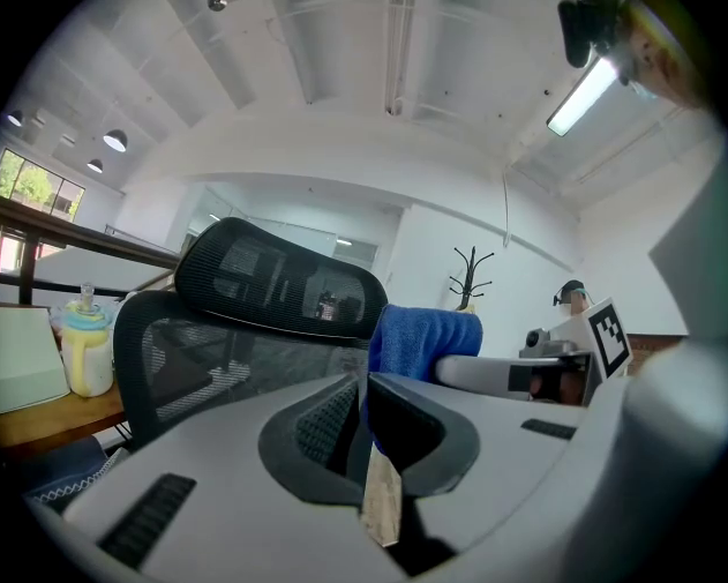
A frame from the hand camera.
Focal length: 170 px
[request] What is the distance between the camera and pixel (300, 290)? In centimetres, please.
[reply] It's 30.4 centimetres away.
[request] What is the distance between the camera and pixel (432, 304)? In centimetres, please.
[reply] It's 145.4 centimetres away.
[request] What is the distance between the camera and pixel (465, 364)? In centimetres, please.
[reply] It's 11.9 centimetres away.
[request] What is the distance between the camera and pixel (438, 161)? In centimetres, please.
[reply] It's 154.5 centimetres away.
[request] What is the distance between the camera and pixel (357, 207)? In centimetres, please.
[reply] It's 334.0 centimetres away.
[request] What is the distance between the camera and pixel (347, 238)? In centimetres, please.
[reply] It's 359.0 centimetres away.
